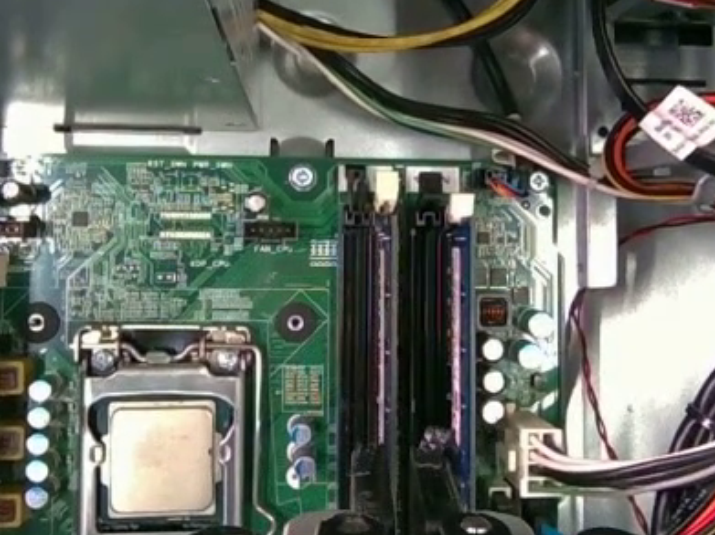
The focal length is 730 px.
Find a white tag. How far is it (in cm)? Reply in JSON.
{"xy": [681, 121], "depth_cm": 15.3}
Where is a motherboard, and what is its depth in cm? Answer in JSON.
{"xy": [55, 366], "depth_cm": 20.8}
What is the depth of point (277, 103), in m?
0.229
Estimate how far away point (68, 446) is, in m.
0.205
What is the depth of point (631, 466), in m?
0.177
